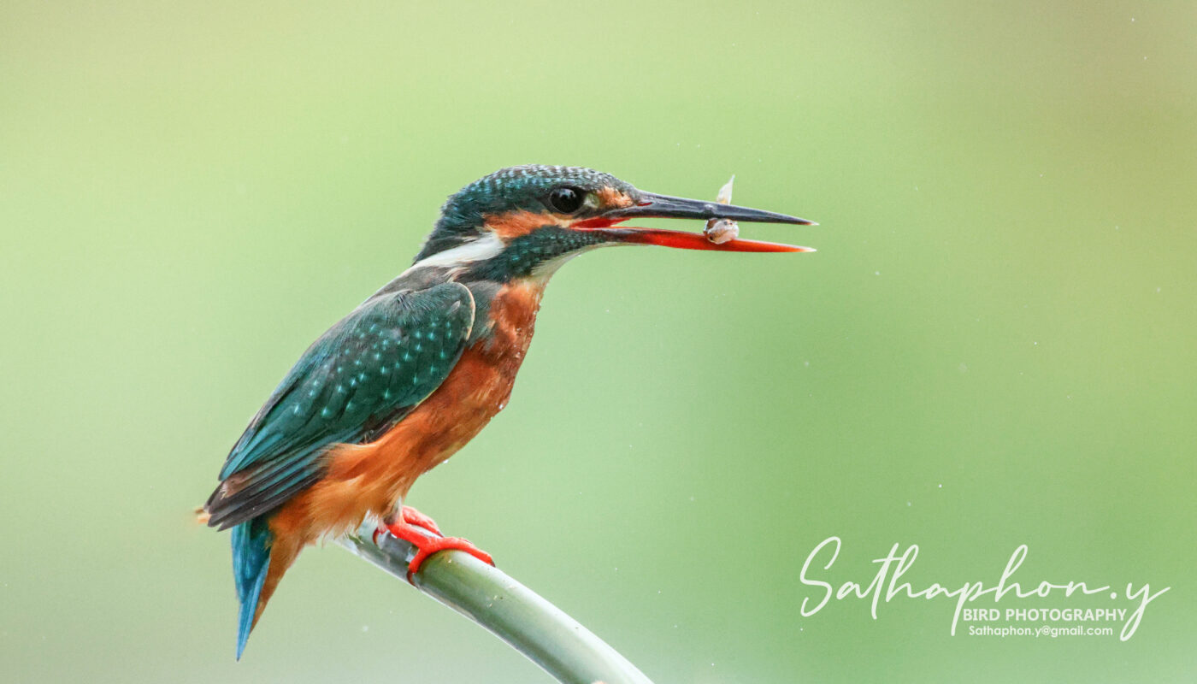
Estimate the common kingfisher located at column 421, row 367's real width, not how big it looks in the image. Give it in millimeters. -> My estimate is 57 mm.
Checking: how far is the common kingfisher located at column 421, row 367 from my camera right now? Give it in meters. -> It's 0.344 m away.
